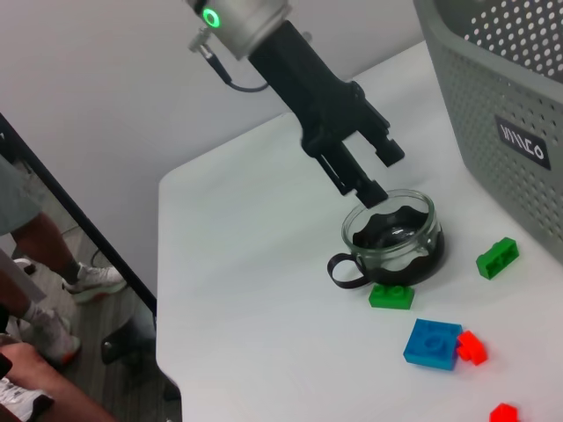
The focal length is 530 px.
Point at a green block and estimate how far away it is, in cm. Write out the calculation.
Pixel: (491, 263)
Edge pixels: (479, 272), (516, 243)
Apparent size = sqrt((516 - 479)^2 + (272 - 243)^2) = 47 px
True size ≈ 3.4 cm
Depth = focal length * true size / apparent size = 530 * 3.4 / 47 = 38.3 cm
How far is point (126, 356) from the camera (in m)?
1.61
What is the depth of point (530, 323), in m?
0.35
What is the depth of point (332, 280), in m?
0.47
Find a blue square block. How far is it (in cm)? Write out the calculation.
Pixel: (433, 342)
Edge pixels: (409, 339), (455, 347)
Apparent size = sqrt((455 - 409)^2 + (347 - 339)^2) = 47 px
True size ≈ 3.1 cm
Depth = focal length * true size / apparent size = 530 * 3.1 / 47 = 35.0 cm
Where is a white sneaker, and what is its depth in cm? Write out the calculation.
Pixel: (97, 283)
Edge pixels: (88, 266), (99, 298)
Apparent size = sqrt((99 - 88)^2 + (298 - 266)^2) = 34 px
True size ≈ 12.9 cm
Depth = focal length * true size / apparent size = 530 * 12.9 / 34 = 201.1 cm
